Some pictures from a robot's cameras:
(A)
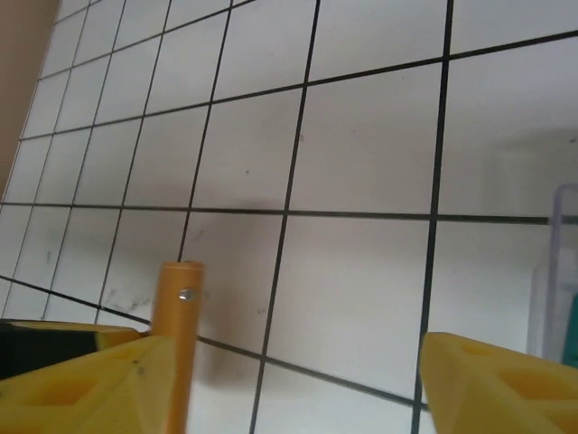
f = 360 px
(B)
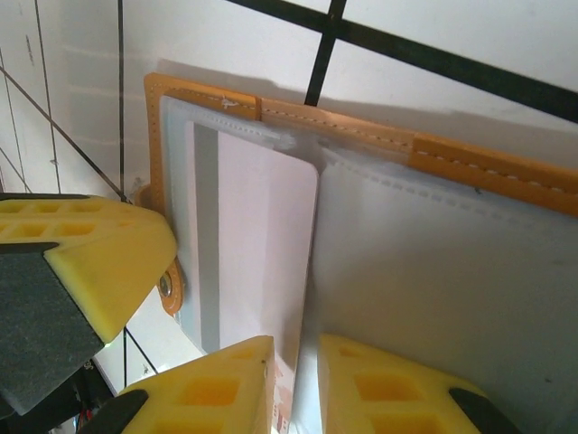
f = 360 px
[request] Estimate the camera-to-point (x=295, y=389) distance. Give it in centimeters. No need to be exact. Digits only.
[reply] 10
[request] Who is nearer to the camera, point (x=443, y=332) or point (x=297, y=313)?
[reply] point (x=443, y=332)
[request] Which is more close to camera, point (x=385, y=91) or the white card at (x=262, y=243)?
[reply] point (x=385, y=91)
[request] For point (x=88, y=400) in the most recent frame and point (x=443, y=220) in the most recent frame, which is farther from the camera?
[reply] point (x=88, y=400) in the most recent frame
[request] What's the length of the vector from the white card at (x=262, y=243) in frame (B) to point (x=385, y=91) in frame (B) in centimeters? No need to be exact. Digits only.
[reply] 5
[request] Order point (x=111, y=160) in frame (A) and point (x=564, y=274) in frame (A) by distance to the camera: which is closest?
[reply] point (x=564, y=274) in frame (A)
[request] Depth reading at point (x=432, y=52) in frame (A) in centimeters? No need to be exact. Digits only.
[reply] 22
